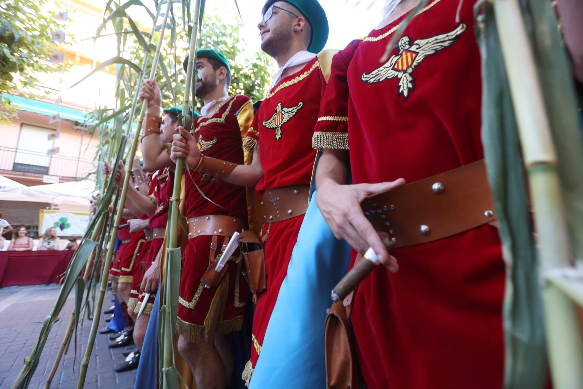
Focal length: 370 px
<question>Report the point-to-point distance between the spot at pixel 556,231 and the embroidered eagle emblem at 411,59.</question>
<answer>0.514 m</answer>
<question>So how far away from us is the red velvet tunic at 283,170 in this picture?</question>
<answer>1.200 m</answer>
<question>Is the eyeglasses at 271,13 nearer to the camera than the embroidered eagle emblem at 411,59, or the other way round?</question>
<answer>the embroidered eagle emblem</answer>
<question>At what distance from the camera does the spot at pixel 556,231 appear?</question>
<answer>0.282 m</answer>
